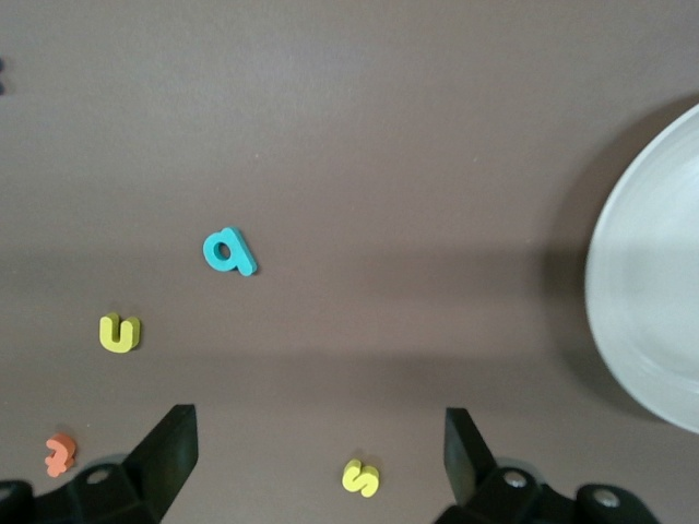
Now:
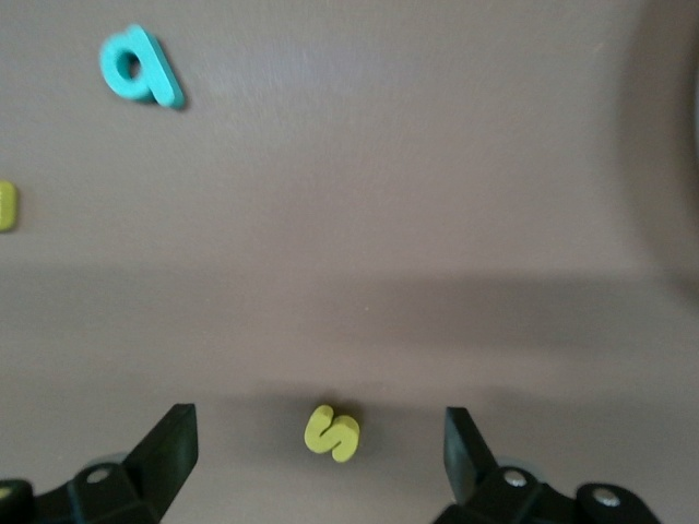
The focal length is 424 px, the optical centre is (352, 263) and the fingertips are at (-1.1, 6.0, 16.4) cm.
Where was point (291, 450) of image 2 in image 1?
[332, 491]
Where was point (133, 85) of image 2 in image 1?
[225, 263]
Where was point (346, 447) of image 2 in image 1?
[371, 487]
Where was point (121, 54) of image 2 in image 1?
[218, 245]
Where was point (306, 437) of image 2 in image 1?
[344, 481]
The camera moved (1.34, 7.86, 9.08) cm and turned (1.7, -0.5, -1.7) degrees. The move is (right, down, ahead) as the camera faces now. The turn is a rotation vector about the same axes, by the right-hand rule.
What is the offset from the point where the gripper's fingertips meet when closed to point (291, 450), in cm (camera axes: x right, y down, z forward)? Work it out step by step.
Same point in image 1: (332, 491)
Lens distortion: small
With the camera's turn undone = (332, 491) rotated by (-1.7, 0.5, 1.7) degrees = (328, 507)
Shift in y = 507 - 450 = 57 px
Pixels from centre = 507 - 263 = 244 px
Depth = (focal length * move down - pixels from centre * move ahead) / shift = (424 * 7.86 - 244 * 9.08) / 57 = (3332.64 - 2215.52) / 57 = 1117.12 / 57 = 19.6 cm
Right of the camera = (x - centre x) * depth / focal length = (291 - 352) * 19.6 / 424 = -2.8 cm
Down from the camera = (y - centre y) * depth / focal length = (450 - 263) * 19.6 / 424 = 8.6 cm
From the fingertips = (right, down, depth) - fingertips = (-2.8, 8.6, 19.6) - (-1.1, 6.0, 16.4) = (-1.7, 2.6, 3.2) cm
Is that point where the fingertips would close? no
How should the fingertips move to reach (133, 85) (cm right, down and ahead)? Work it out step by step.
Same point in image 1: (225, 263)
Lens distortion: small
With the camera's turn undone = (225, 263) rotated by (-1.7, 0.5, 1.7) degrees = (229, 272)
Shift in y = 272 - 85 = 187 px
Pixels from centre = 272 - 263 = 9 px
Depth = (focal length * move down - pixels from centre * move ahead) / shift = (424 * 7.86 - 9 * 9.08) / 187 = (3332.64 - 81.72) / 187 = 3250.92 / 187 = 17.4 cm
Right of the camera = (x - centre x) * depth / focal length = (133 - 352) * 17.4 / 424 = -9.0 cm
Down from the camera = (y - centre y) * depth / focal length = (85 - 263) * 17.4 / 424 = -7.3 cm
From the fingertips = (right, down, depth) - fingertips = (-9.0, -7.3, 17.4) - (-1.1, 6.0, 16.4) = (-7.9, -13.3, 1.0) cm
Is that point where the fingertips would close? no
